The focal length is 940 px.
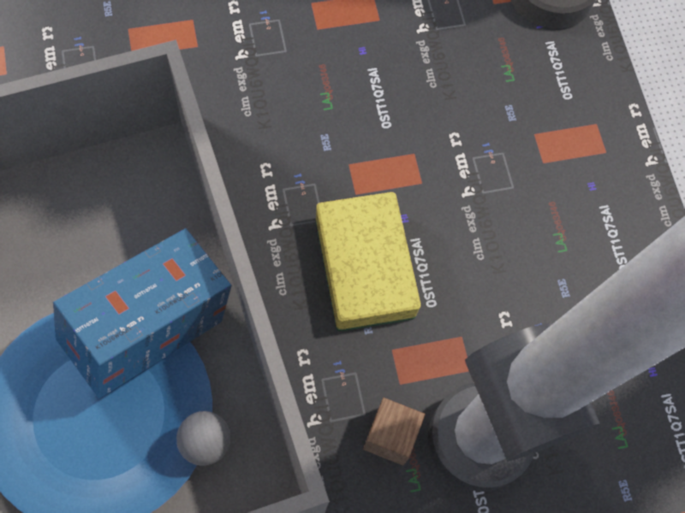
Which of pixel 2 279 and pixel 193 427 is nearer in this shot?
pixel 193 427

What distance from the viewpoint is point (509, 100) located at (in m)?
0.93

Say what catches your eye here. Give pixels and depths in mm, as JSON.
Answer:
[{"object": "box", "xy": [140, 311], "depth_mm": 731}, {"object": "sponge", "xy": [366, 262], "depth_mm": 823}, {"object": "plate", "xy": [90, 433], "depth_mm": 785}, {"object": "ball", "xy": [203, 438], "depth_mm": 735}]

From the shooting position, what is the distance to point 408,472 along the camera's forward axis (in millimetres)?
795

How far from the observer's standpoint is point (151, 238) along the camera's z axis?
0.85 meters

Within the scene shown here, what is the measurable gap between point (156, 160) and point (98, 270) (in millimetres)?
119

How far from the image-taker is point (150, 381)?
0.80m

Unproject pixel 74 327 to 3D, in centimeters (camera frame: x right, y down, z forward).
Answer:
(-20.3, 5.4, 71.2)

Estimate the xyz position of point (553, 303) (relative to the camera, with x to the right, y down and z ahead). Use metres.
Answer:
(0.192, 0.042, 0.857)

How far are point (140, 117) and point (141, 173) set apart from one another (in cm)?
5.1

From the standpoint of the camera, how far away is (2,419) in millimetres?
777

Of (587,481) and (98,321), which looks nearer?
(98,321)

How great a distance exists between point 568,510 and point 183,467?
323mm

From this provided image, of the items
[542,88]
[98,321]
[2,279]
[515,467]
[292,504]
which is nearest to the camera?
[292,504]

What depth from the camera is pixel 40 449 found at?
778 mm

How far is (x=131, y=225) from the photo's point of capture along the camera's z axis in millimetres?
857

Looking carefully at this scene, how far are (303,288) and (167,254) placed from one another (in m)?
0.14

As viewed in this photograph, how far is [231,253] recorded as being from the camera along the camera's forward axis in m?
0.73
